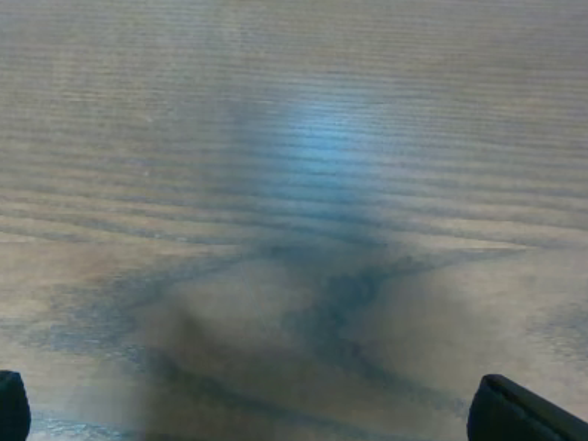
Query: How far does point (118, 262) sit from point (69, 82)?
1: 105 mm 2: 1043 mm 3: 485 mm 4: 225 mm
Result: 1
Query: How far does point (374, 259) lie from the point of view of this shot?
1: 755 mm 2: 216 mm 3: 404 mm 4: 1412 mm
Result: 2
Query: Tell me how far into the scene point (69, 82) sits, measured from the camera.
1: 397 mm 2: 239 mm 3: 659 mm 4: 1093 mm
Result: 2
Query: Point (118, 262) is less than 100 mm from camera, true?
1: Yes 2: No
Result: 2
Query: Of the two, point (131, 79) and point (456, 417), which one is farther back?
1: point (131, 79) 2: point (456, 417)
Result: 1
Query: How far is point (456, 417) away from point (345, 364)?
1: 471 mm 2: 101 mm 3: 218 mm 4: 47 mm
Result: 4
